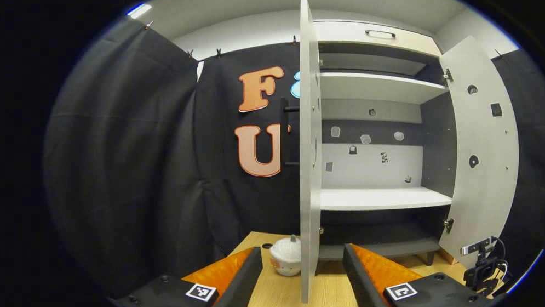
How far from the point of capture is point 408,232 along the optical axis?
19.63 inches

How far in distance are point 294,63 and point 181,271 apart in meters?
1.735

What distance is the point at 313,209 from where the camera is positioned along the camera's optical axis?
0.949ft

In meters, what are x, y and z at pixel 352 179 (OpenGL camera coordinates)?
(0.385, -0.140, -0.775)

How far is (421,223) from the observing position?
21.25 inches

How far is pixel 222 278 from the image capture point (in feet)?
0.283

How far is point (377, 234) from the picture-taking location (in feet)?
1.806

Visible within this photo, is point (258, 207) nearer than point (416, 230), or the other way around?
point (416, 230)

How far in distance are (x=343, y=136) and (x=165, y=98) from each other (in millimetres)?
1172

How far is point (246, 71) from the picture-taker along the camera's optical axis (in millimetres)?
1201

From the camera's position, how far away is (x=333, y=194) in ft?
2.072

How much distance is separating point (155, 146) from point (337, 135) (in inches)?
41.32

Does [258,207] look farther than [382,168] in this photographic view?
Yes

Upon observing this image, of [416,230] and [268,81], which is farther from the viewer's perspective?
[268,81]

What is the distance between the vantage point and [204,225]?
1047mm

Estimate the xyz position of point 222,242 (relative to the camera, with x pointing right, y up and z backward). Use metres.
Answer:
(-0.384, -0.698, -1.067)

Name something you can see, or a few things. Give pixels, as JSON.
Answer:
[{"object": "cable", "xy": [506, 269]}]

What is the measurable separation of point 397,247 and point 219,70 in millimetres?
1728
